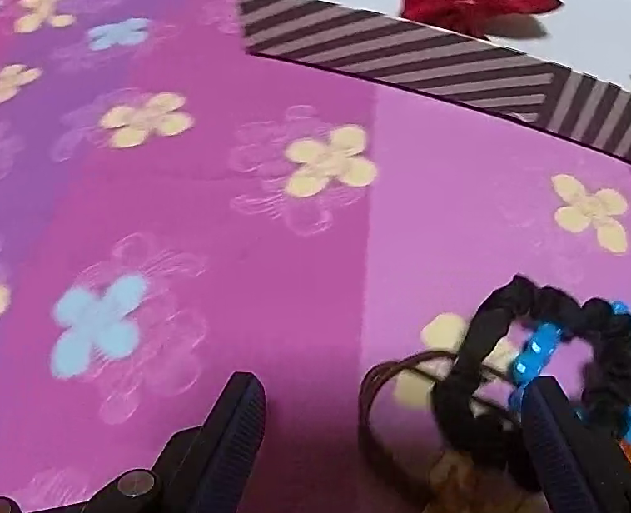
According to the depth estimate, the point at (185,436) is 94 millimeters from the camera.
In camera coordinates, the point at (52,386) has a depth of 151 millimeters.
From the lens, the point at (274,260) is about 175 millimeters away.
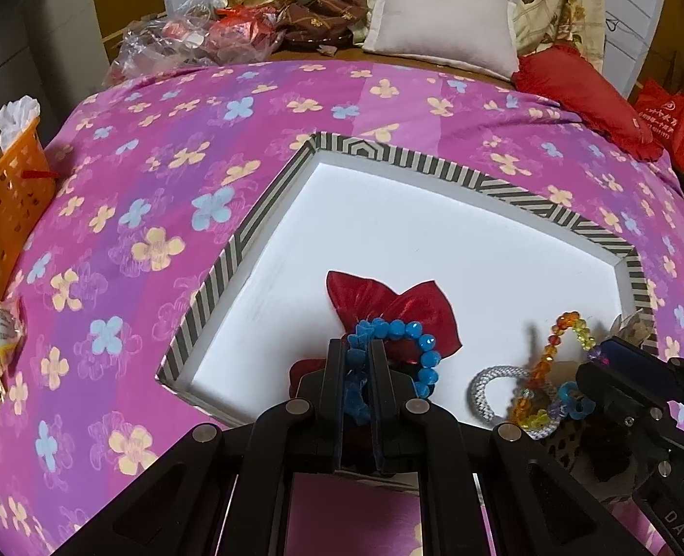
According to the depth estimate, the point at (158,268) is 207 millimeters from the camera.
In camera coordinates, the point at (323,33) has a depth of 514 millimeters.
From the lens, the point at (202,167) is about 270 millimeters away.
